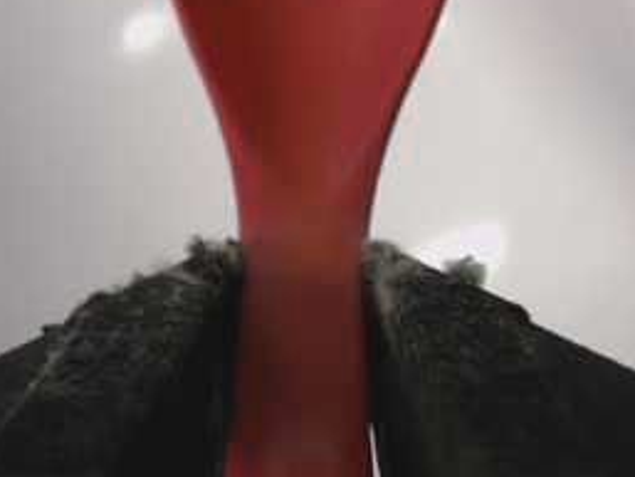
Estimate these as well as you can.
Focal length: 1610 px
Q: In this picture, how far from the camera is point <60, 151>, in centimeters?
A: It's 26.8 cm away.
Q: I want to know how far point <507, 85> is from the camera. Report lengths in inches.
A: It's roughly 10.3 in from the lens.
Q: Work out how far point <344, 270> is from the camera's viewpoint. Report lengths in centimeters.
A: I'd say 16.3 cm.
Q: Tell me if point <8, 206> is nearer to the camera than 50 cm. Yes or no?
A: Yes.
